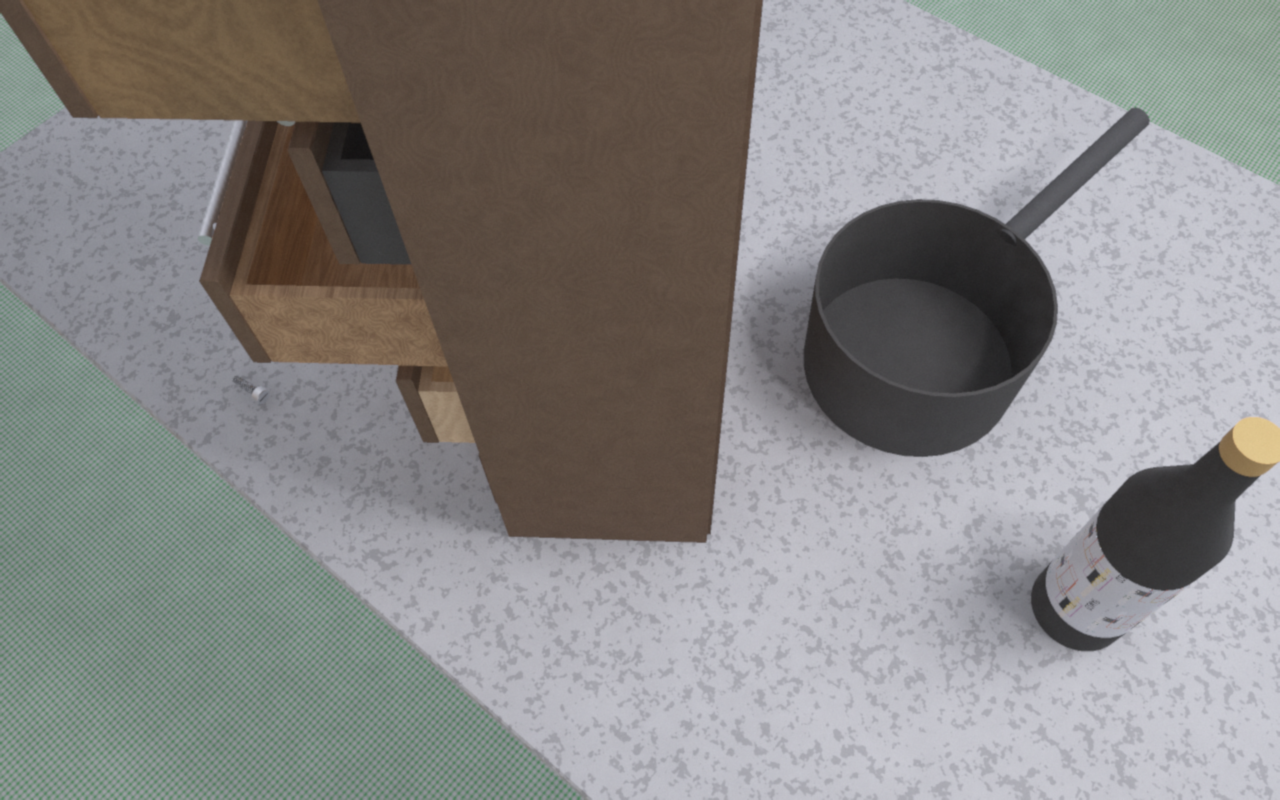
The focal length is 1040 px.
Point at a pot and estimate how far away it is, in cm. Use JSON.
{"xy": [937, 313], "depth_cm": 99.3}
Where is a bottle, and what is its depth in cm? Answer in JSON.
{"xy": [1150, 541], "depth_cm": 67.3}
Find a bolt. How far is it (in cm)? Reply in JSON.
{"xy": [256, 392], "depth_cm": 95.5}
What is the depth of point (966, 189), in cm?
107.0
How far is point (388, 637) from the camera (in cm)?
162.0
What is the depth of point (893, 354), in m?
0.972
